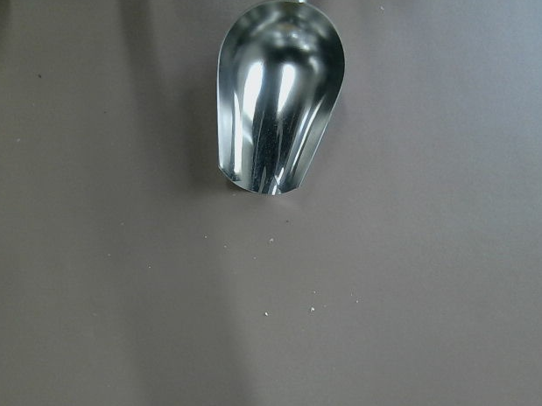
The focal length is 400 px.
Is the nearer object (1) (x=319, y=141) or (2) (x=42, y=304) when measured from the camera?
(1) (x=319, y=141)

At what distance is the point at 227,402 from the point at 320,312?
0.359 ft

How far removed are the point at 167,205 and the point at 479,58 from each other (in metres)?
0.297

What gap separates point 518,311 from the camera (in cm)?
34.4

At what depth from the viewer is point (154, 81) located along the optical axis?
0.350 metres

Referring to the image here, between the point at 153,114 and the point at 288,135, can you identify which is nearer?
the point at 288,135

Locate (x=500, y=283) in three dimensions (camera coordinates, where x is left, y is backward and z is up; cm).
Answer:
(-19.6, -34.4, -6.9)

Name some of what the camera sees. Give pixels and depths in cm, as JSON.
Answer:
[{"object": "single metal scoop", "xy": [277, 108], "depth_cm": 32.4}]

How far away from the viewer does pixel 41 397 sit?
34.5 cm

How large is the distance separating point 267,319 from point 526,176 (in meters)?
0.254

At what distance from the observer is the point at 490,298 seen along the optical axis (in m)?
0.344

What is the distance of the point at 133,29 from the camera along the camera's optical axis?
35.1 cm

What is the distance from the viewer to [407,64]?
0.348 meters

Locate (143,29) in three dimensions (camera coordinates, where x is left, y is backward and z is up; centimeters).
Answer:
(11.1, -35.1, 15.1)

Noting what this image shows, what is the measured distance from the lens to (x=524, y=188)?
0.346 meters

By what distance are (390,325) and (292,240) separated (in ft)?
0.362

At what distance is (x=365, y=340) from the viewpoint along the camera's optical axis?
0.344 meters
